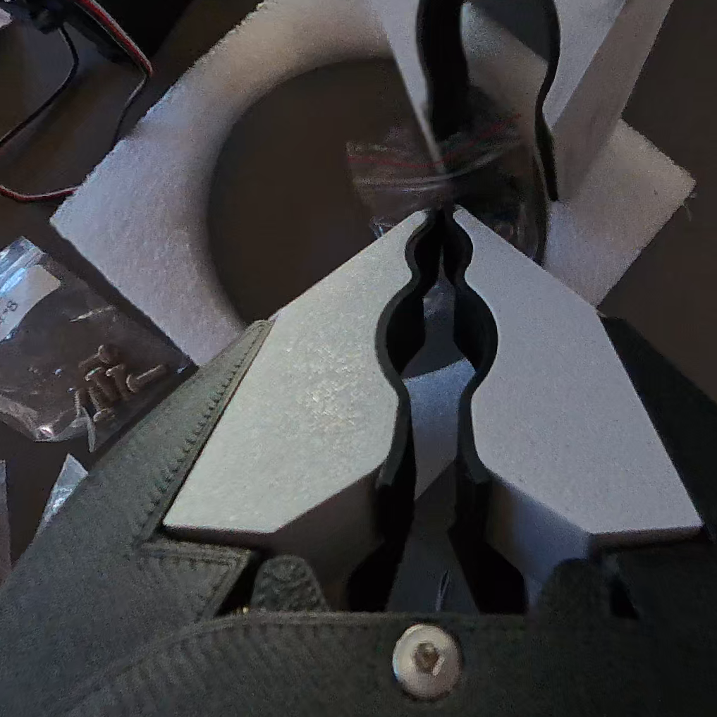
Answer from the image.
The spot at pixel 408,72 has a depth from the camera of 122 millimeters.
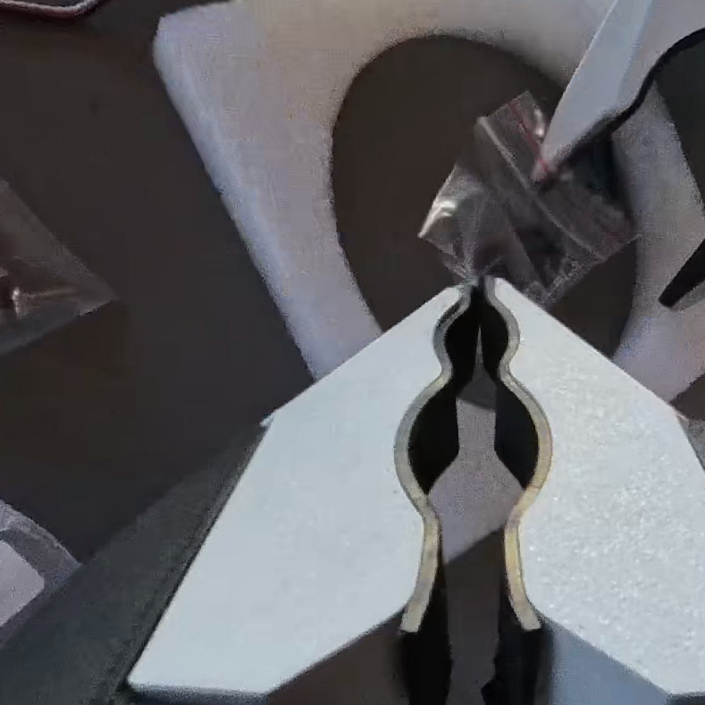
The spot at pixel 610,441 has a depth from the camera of 88 millimeters.
